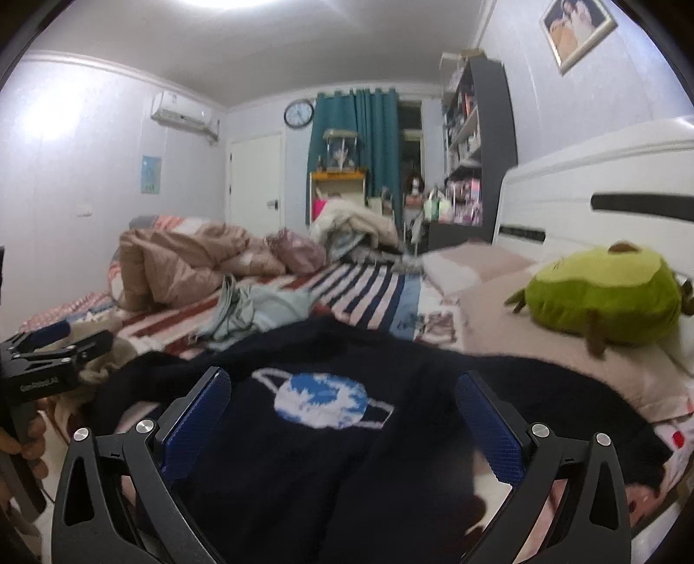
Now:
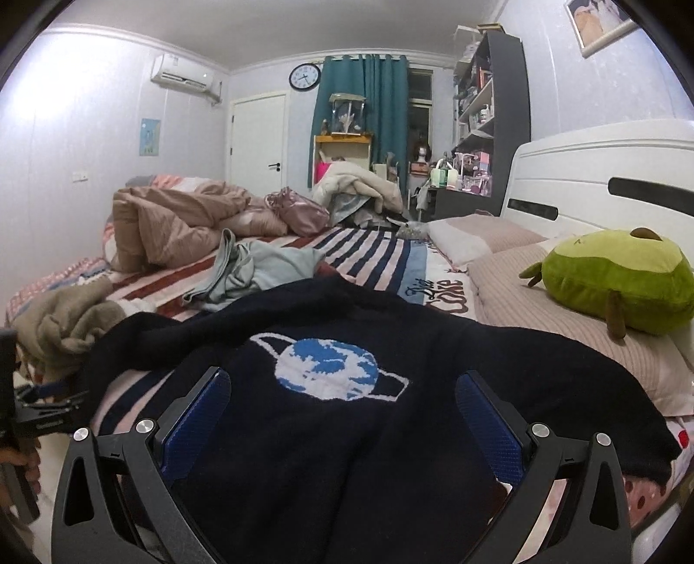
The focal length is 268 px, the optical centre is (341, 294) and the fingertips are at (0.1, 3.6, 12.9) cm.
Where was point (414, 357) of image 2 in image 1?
[400, 388]
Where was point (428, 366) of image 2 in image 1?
[413, 395]
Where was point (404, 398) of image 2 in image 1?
[390, 425]
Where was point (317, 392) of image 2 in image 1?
[311, 421]
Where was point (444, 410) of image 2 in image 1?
[426, 433]
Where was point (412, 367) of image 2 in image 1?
[398, 397]
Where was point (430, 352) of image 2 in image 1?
[416, 383]
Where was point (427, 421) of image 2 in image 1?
[410, 444]
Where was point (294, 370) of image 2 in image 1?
[291, 402]
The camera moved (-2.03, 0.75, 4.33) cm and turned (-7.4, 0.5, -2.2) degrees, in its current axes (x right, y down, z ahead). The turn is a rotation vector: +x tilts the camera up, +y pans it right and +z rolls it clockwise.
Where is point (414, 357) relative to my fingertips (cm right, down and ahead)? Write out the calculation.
Same point in image 1: (400, 388)
Lens distortion: small
Corrected for the turn = (400, 388) rotated by (7.4, -0.5, 2.2) degrees = (393, 353)
Shift in x = 393 - 414 = -21 px
Pixels from centre = 393 - 341 = 52 px
Depth = (focal length × move right - pixels from centre × move ahead) / shift = (268 × (-2.03) - 52 × 4.33) / (-21) = (-544.04 - 225.16) / (-21) = -769.2 / (-21) = 36.6 cm
Right of the camera ≈ 10.4 cm
Down from the camera ≈ 9.0 cm
Offset = (right, down, depth) - fingertips = (10.4, 9.0, 36.6) - (0.1, 3.6, 12.9) = (10.3, 5.4, 23.7) cm
Is that point where the fingertips would close? no
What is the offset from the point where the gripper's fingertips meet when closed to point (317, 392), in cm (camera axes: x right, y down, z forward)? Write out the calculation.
Same point in image 1: (311, 421)
Lens distortion: too large to triangulate
Depth ≈ 31.3 cm
Right of the camera ≈ -3.0 cm
Down from the camera ≈ 12.1 cm
Offset = (right, down, depth) - fingertips = (-3.0, 12.1, 31.3) - (0.1, 3.6, 12.9) = (-3.1, 8.5, 18.4) cm
Is that point where the fingertips would close? no
